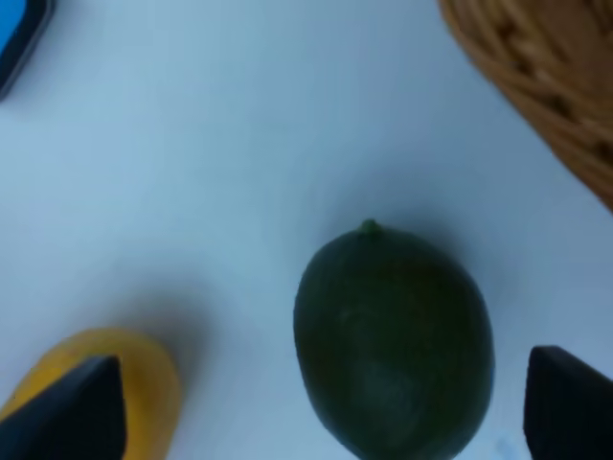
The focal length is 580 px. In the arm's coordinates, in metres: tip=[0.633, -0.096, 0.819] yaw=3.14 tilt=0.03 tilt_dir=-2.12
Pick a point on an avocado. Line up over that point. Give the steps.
Avocado: at (393, 340)
Going straight down, the gripper lands at: (319, 293)
Error right in the image ~ 0.018 m
Error up in the image ~ -0.006 m
Image right, in the arm's axes = (cos(yaw), sin(yaw)) = (cos(3.14), sin(3.14)) = (-1.000, 0.002)
Image up, in the arm's axes = (-sin(yaw), cos(yaw)) = (-0.002, -1.000)
Move = error right * image right + error up * image up = 0.018 * (-1.000, 0.002) + (-0.006) * (-0.002, -1.000) = (-0.018, 0.006) m
Target = tip + move = (0.633, -0.096) + (-0.018, 0.006) = (0.615, -0.090) m
Distance to move = sqrt((-0.018)**2 + 0.006**2) = 0.019 m
Already lined up (within 0.02 m)? 0.019 < 0.02, so yes
